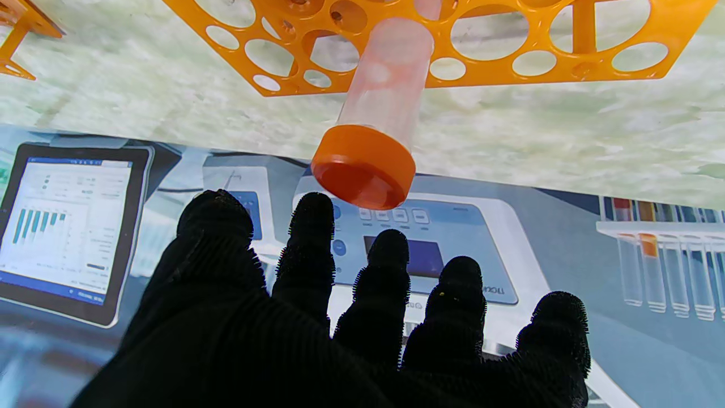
width (the orange cap at (363,165)): 32 mm
the tablet at (76,187) distance to camera: 720 mm
